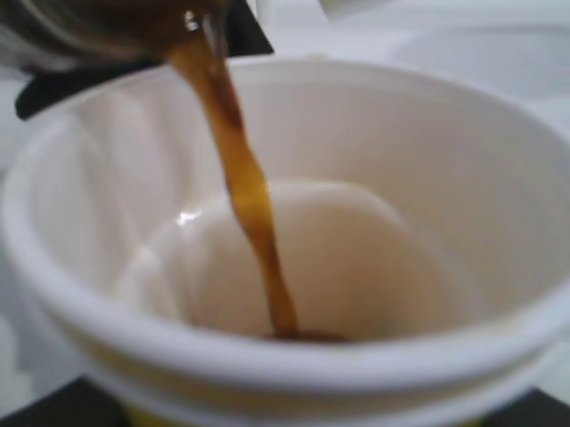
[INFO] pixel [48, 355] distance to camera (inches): 5.8
